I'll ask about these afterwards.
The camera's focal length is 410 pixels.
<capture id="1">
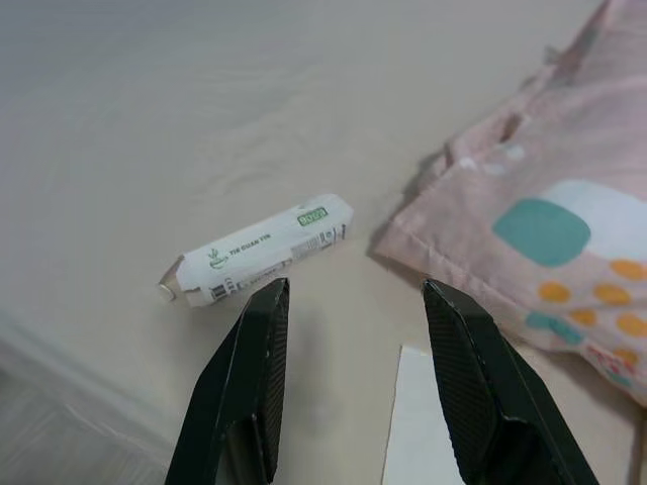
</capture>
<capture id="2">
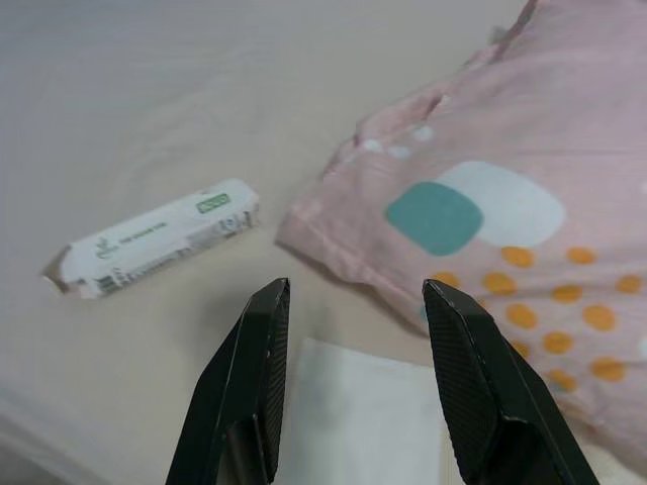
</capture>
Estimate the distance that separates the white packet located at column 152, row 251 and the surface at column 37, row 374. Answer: 11.6 cm
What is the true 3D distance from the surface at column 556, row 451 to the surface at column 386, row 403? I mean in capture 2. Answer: 24.5 cm
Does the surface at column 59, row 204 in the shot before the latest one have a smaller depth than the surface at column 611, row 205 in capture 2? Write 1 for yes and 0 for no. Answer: 0
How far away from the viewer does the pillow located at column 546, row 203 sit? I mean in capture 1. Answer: 28.1 cm
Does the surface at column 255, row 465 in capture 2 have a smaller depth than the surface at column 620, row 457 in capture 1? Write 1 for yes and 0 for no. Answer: 1
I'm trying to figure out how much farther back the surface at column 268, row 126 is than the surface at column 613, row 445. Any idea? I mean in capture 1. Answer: 13.0 cm
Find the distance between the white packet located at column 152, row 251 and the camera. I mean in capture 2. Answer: 30.3 cm
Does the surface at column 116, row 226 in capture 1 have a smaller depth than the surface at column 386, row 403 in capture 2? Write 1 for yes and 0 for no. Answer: 0
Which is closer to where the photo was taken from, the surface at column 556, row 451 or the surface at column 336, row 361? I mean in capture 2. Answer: The surface at column 556, row 451
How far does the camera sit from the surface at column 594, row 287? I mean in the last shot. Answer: 22.9 cm
